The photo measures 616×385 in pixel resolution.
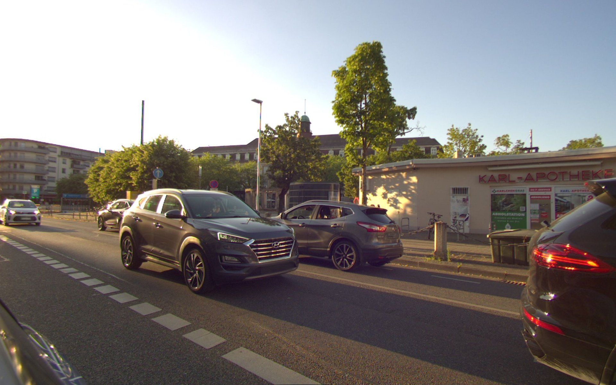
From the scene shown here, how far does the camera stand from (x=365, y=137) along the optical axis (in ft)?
35.2

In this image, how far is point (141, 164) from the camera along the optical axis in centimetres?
2813

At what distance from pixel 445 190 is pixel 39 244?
59.8 feet

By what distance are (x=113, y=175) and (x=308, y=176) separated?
20.6 metres

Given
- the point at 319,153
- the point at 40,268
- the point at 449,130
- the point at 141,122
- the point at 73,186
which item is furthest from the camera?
the point at 73,186

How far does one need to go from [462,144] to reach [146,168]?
103ft

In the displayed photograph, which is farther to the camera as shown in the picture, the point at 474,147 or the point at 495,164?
the point at 474,147

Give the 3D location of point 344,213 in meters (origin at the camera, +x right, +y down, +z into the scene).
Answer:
(1.09, 0.58, 8.55)

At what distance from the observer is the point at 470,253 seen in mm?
9789

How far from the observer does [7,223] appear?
17.9 metres

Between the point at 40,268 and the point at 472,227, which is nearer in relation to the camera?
the point at 40,268

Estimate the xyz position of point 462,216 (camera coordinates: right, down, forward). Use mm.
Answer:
(8641, 1330, 17383)

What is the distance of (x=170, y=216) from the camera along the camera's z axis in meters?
5.33

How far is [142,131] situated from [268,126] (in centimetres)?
1509

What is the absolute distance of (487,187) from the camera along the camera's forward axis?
55.4 ft

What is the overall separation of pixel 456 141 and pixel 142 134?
30753 mm

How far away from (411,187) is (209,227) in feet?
52.3

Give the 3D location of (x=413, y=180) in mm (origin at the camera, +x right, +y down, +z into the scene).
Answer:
(6437, -621, 18652)

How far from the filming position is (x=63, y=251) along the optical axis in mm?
9218

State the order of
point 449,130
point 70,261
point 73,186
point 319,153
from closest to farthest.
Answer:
point 70,261 < point 319,153 < point 449,130 < point 73,186

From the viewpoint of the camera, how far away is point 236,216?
567cm

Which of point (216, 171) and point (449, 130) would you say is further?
point (216, 171)

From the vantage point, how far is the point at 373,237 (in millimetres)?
6823
